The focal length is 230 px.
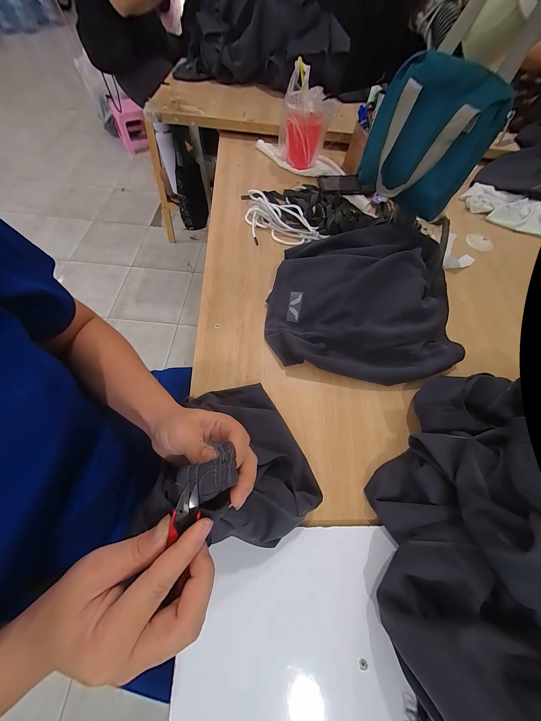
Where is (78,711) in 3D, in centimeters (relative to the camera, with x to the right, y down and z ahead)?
(-63.4, 116.0, 76.9)

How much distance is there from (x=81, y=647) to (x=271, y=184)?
2.955 ft

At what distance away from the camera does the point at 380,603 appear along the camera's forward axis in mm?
268

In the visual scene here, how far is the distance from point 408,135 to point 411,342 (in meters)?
0.351

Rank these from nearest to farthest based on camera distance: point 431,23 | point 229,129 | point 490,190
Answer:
point 431,23, point 490,190, point 229,129

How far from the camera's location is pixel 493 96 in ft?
1.074

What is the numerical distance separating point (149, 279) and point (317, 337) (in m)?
1.436

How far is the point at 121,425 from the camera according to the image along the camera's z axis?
1.025ft

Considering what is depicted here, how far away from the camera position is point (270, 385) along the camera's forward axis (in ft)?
1.364

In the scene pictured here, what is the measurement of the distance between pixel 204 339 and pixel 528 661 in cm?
55.2

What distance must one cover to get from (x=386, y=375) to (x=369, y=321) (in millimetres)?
102

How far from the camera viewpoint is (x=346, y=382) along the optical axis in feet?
1.385

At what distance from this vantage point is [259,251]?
56.1 centimetres

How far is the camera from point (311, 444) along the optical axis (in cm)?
37.8

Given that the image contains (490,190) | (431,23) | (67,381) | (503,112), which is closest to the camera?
(67,381)

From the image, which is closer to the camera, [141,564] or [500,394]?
[141,564]

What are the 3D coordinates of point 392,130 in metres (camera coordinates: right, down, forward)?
(0.208, -0.390, 0.395)

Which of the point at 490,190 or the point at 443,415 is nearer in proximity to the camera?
the point at 443,415

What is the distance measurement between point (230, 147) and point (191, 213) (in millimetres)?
418

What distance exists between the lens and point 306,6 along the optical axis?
693mm

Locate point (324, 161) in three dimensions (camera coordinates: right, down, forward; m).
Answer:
(0.169, -0.628, 0.733)

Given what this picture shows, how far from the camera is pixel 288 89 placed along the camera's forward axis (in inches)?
23.40

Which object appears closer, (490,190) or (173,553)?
(173,553)
